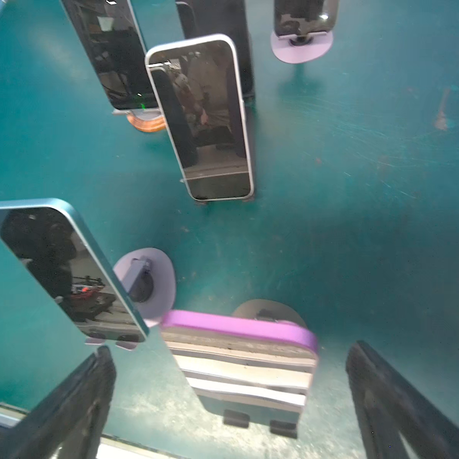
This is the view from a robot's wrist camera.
Determine whether the blue-edged phone seen at (x=62, y=269) must be displaced right or left in the image frame to align with the gripper. right
Quick one: is the white-edged phone seen at (x=205, y=119) right or left of the gripper in the frame? left
The purple-edged phone seen at (x=241, y=366): which way does the blue-edged phone seen at (x=62, y=269) have to move to get there, right or left? right
In this photo, which way must the blue-edged phone seen at (x=62, y=269) travel vertically to reach the white-edged phone seen at (x=205, y=119): up or down? up
For the blue-edged phone seen at (x=62, y=269) to reach the purple-edged phone seen at (x=241, y=366), which depth direction relative to the camera is needed: farther or closer? closer
